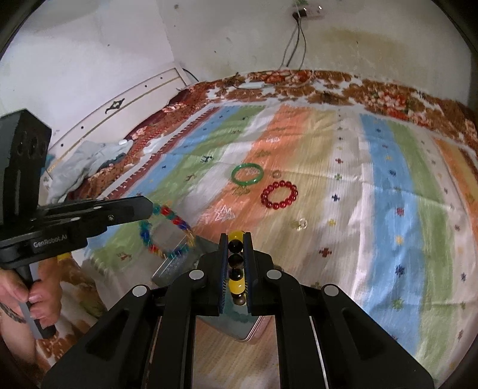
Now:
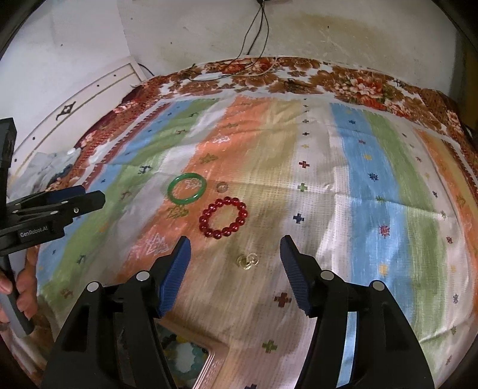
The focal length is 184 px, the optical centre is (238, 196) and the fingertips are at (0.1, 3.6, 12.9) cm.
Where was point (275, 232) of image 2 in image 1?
[318, 206]
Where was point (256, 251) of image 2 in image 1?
[305, 218]
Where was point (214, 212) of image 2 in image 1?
[272, 191]
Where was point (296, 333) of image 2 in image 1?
[336, 276]
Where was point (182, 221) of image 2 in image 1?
[246, 197]
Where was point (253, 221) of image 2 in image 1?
[302, 198]
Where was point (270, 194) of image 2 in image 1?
[314, 180]
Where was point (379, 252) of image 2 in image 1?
[396, 227]
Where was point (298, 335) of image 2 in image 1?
[337, 278]
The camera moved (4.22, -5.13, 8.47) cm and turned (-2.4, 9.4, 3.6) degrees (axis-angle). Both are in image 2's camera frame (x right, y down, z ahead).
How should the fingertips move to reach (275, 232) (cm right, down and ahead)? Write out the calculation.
Same point in image 1: (318, 206)
Lens distortion: small
With the camera's turn undone = (318, 206) rotated by (2.4, -9.4, -3.6) degrees = (284, 194)
Disparity in y = 194 - 232 = -38 px
Pixels from centre = 194 - 196 = -2 px
Depth = (focal length * move down - pixels from centre * move ahead) / disparity = (184 * (-5.13) - (-2) * 8.47) / (-38) = (-943.92 - (-16.94)) / (-38) = -926.98 / (-38) = 24.4 cm
Right of the camera: about 5.1 cm
Down from the camera: about 4.9 cm
Offset = (right, down, depth) - fingertips = (5.1, 4.9, 24.4) - (0.1, 3.6, 12.9) = (5.0, 1.3, 11.5) cm
Is that point where the fingertips would close? no
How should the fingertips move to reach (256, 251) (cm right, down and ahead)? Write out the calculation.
Same point in image 1: (305, 218)
Lens distortion: small
With the camera's turn undone = (305, 218) rotated by (2.4, -9.4, -3.6) degrees = (273, 206)
Disparity in y = 206 - 251 = -45 px
Pixels from centre = 206 - 196 = 10 px
Depth = (focal length * move down - pixels from centre * move ahead) / disparity = (184 * (-5.13) - 10 * 8.47) / (-45) = (-943.92 - 84.7) / (-45) = -1028.62 / (-45) = 22.9 cm
Right of the camera: about 2.4 cm
Down from the camera: about 7.1 cm
Offset = (right, down, depth) - fingertips = (2.4, 7.1, 22.9) - (0.1, 3.6, 12.9) = (2.3, 3.5, 10.0) cm
Is that point where the fingertips would close? no
